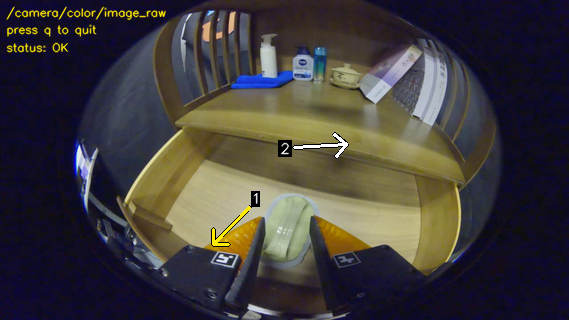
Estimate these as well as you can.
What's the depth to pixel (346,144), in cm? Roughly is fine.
about 15 centimeters
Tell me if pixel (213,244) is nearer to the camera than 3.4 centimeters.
nope
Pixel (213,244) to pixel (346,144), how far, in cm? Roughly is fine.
about 17 centimeters
